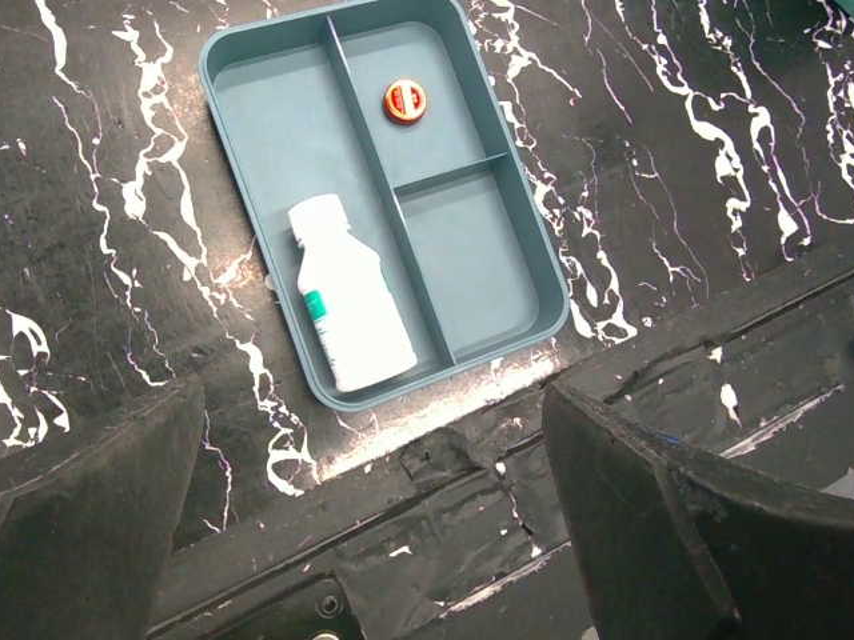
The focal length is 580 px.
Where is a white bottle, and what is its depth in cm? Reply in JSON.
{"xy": [363, 339], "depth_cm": 29.4}
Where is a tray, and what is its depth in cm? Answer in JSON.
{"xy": [300, 70], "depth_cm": 33.9}
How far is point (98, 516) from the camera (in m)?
0.10
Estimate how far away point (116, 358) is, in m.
0.30
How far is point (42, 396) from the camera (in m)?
0.29
